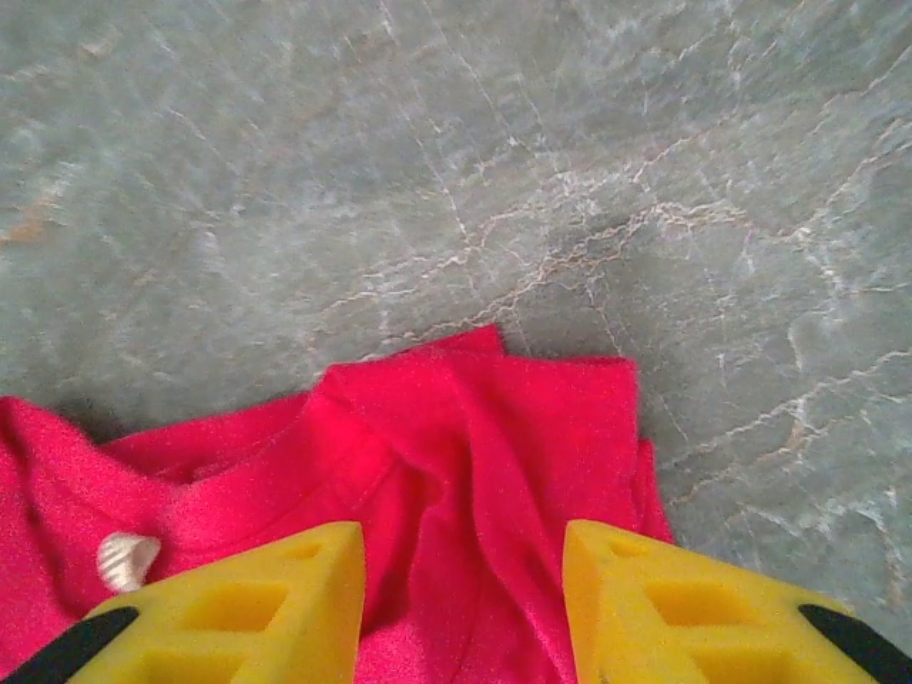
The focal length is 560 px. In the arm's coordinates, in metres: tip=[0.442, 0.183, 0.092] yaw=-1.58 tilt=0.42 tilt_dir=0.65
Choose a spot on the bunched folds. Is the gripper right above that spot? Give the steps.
Bunched folds: at (485, 442)
Going straight down, the gripper lands at: (509, 462)
Error right in the picture ≈ -0.007 m
Error up in the picture ≈ 0.005 m
Picture right, in the arm's axes = (cos(yaw), sin(yaw)) = (cos(-1.58), sin(-1.58)) = (-0.009, -1.000)
Picture up, in the arm's axes = (-sin(yaw), cos(yaw)) = (1.000, -0.009)
Move = error right × picture right + error up × picture up = -0.007 × (-0.009, -1.000) + 0.005 × (1.000, -0.009) = (0.005, 0.007) m
Goal = tip + move = (0.442, 0.183) + (0.005, 0.007) = (0.447, 0.190) m
Length of the move = √(0.005² + 0.007²) = 0.009 m
Lined up (within 0.02 m)? 0.009 < 0.02, so yes
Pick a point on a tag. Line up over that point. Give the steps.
Tag: at (124, 559)
Going straight down, the gripper lands at: (509, 462)
Error right in the picture ≈ -0.100 m
Error up in the picture ≈ -0.030 m
Picture right, in the arm's axes = (cos(yaw), sin(yaw)) = (cos(-1.58), sin(-1.58)) = (-0.009, -1.000)
Picture up, in the arm's axes = (-sin(yaw), cos(yaw)) = (1.000, -0.009)
Move = error right × picture right + error up × picture up = -0.100 × (-0.009, -1.000) + (-0.030) × (1.000, -0.009) = (-0.029, 0.100) m
Goal = tip + move = (0.442, 0.183) + (-0.029, 0.100) = (0.413, 0.283) m
Length of the move = √((-0.029)² + 0.100²) = 0.104 m
Already lined up (within 0.02 m)? 0.104 ≥ 0.02, so no
